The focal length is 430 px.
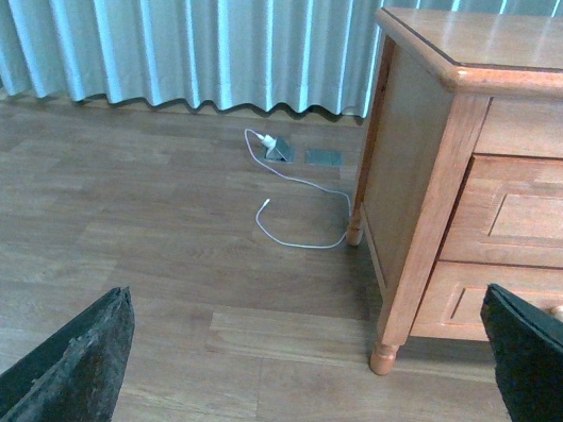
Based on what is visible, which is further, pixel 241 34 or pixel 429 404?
pixel 241 34

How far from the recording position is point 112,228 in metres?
1.029

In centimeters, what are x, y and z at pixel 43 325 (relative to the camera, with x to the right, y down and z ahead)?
(-44.6, 21.5, 76.3)

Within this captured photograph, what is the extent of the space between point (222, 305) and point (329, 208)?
1.475 ft

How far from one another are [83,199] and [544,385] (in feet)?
3.943

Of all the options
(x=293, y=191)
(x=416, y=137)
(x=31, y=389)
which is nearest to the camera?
(x=31, y=389)

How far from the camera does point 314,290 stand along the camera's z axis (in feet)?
2.923

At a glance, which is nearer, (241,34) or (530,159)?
(530,159)

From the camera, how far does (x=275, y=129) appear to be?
5.307 ft

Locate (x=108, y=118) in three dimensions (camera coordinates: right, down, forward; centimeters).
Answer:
(-67.5, -36.0, 162.2)

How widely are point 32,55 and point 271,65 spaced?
0.939 meters

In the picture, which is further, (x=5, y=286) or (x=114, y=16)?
(x=114, y=16)

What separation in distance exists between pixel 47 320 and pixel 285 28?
128.0cm

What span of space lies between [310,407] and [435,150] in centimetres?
43.6

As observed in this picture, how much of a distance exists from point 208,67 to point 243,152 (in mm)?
450

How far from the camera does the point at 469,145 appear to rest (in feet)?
1.520

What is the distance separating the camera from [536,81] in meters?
0.416

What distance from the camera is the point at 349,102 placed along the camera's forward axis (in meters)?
1.731

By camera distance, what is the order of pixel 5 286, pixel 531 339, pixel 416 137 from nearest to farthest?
pixel 531 339
pixel 416 137
pixel 5 286

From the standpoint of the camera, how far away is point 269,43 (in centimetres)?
157.3

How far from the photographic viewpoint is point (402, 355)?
75.5 centimetres

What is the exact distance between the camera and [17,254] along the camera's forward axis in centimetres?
92.4

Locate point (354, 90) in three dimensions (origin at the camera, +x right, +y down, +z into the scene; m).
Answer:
(0.289, -0.476, 1.707)
